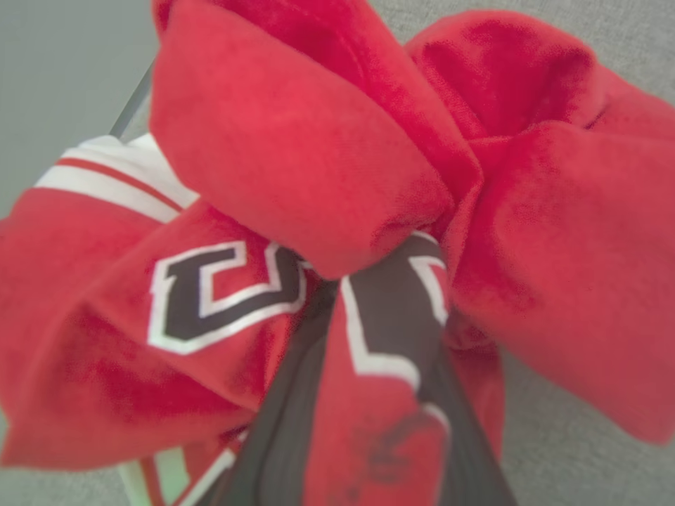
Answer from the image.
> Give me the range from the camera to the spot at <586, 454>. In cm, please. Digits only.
9.9
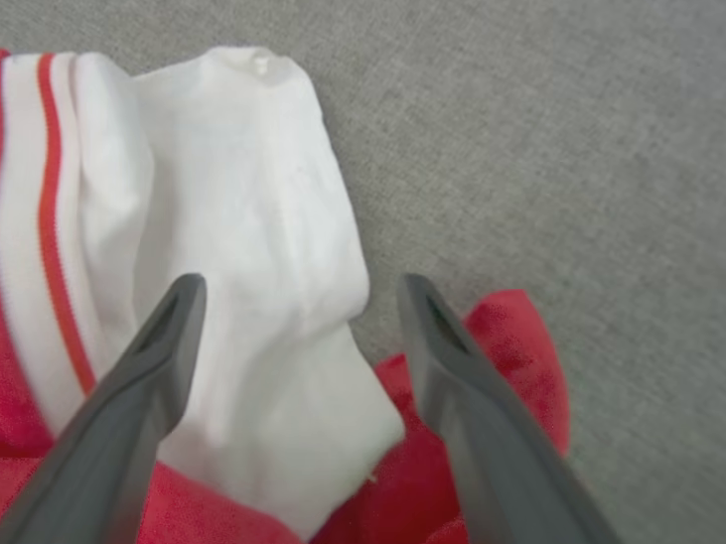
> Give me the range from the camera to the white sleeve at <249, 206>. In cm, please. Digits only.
11.7
